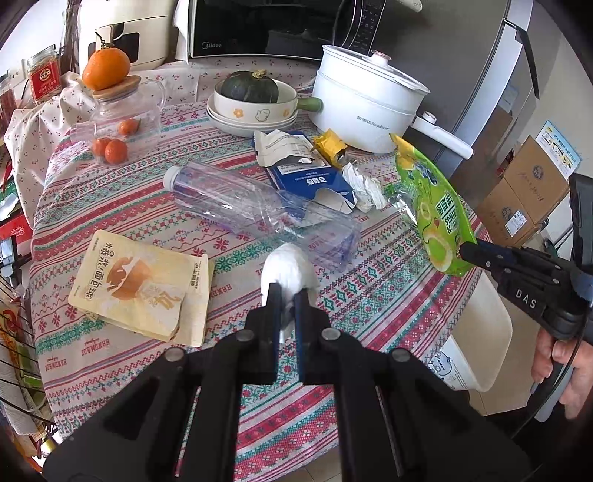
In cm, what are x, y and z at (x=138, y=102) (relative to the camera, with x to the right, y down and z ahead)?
(-22.7, -19.9, 24.9)

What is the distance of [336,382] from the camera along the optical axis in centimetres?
6.0

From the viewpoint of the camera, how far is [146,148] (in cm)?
31.5

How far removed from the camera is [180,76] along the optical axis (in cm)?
35.7

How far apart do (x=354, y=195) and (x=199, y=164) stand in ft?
0.657

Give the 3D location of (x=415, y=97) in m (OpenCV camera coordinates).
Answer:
(0.232, -0.244, 0.309)

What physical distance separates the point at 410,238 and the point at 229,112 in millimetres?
343

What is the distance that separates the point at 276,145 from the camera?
0.976 ft

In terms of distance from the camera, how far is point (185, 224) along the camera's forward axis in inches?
9.79

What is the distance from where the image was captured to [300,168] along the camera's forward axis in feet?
0.998

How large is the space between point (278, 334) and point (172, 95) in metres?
0.516

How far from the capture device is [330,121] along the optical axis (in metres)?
0.388

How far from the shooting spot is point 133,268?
0.621ft

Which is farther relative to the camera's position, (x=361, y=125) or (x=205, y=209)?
(x=361, y=125)

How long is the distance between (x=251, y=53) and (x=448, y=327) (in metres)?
0.596

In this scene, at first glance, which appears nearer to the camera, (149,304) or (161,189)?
(149,304)

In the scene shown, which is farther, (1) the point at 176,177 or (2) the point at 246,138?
(2) the point at 246,138

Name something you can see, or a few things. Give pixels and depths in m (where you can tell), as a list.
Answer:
- torn blue carton (314, 181): 0.293 m
- white bin (478, 341)
- yellow wrapper (329, 146): 0.298 m
- beige pouch (140, 285): 0.182 m
- crumpled white tissue (289, 269): 0.118 m
- clear plastic bottle (259, 211)
